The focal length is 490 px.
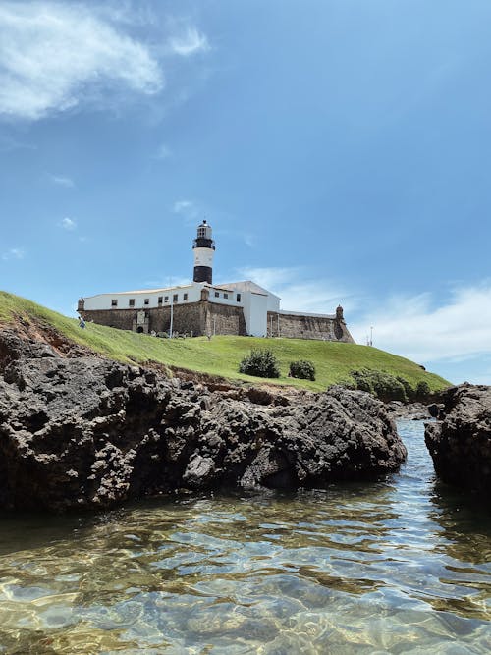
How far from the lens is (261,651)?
160 inches

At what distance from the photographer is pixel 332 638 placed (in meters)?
4.30

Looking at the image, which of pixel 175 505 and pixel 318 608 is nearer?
pixel 318 608

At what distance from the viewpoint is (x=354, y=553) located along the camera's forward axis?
646 centimetres

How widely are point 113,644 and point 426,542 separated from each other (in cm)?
474

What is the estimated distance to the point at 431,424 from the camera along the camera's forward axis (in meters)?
14.4

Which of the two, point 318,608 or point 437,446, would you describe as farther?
point 437,446

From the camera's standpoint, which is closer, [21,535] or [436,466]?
[21,535]

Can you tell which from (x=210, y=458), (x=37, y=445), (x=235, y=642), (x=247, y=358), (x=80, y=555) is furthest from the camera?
(x=247, y=358)

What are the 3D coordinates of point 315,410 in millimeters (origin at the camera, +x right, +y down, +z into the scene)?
(1842, 2190, 12930)

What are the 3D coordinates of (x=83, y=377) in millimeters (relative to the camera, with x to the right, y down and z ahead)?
(-2979, 923, 9086)

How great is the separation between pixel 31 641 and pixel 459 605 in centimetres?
397

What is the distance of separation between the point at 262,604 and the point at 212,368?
157 feet

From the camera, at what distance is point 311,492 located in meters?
10.6

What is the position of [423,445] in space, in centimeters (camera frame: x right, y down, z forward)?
(847, 560, 2341)

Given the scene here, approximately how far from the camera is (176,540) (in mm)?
6898

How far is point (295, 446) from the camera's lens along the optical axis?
448 inches

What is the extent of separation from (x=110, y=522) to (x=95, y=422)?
1675mm

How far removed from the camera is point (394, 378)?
7656 centimetres

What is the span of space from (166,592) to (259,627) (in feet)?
3.85

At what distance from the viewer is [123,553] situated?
6.27 metres

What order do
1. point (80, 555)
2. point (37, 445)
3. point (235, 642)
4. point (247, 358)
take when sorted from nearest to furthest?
point (235, 642)
point (80, 555)
point (37, 445)
point (247, 358)

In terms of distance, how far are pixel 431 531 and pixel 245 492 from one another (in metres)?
3.89
